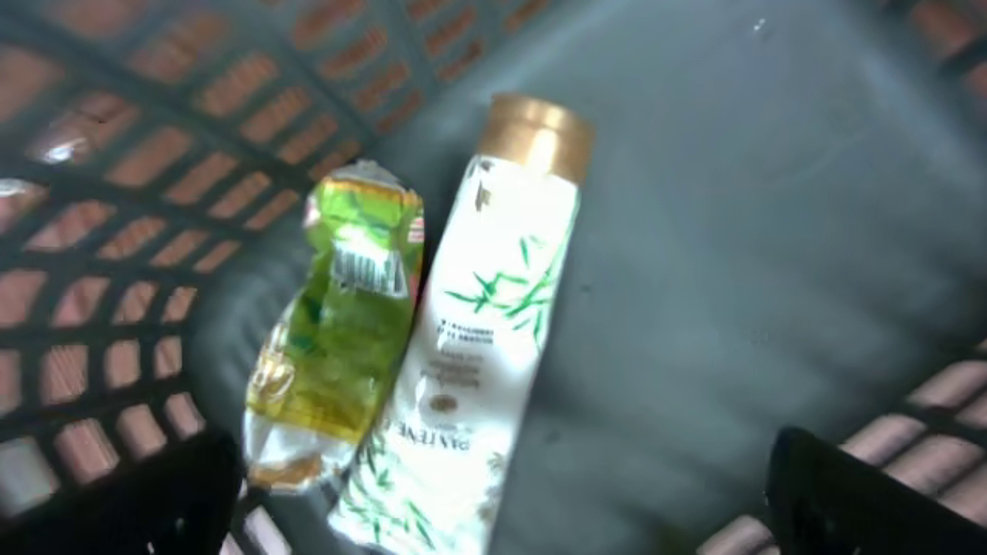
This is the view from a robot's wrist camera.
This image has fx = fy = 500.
I'd like to know the width of the green packet. Report lengths in m. Just the number. 0.048
What is the longest measurement of the green packet? Report lengths in m. Just the number. 0.132
